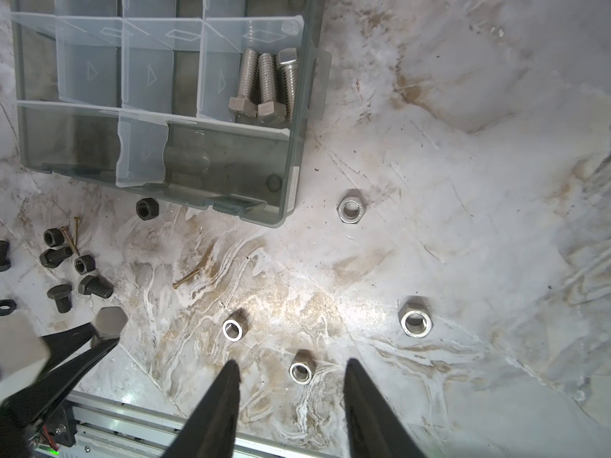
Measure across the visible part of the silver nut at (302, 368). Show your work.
Physical size ≈ 3.2 cm
Edges: (295, 383), (310, 354)
Size in the image = √((310 - 295)² + (383 - 354)²) = 33 px
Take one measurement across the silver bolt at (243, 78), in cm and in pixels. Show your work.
Physical size ≈ 5.1 cm
Edges: (243, 114), (244, 51)
Size in the image = √((244 - 243)² + (114 - 51)²) = 63 px
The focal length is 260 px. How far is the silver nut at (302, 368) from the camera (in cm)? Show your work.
Depth = focal length × physical size / size in the image = 260 × 3.2 / 33 = 25.2 cm
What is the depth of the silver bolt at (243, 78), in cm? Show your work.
Depth = focal length × physical size / size in the image = 260 × 5.1 / 63 = 21.0 cm
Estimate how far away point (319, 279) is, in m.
0.246
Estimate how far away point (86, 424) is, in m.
0.400
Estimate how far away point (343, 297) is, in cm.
24.2
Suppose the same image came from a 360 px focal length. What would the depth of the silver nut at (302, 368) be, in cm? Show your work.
Depth = focal length × physical size / size in the image = 360 × 3.2 / 33 = 34.9 cm
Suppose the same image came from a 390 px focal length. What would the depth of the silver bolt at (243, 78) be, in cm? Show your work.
Depth = focal length × physical size / size in the image = 390 × 5.1 / 63 = 31.6 cm
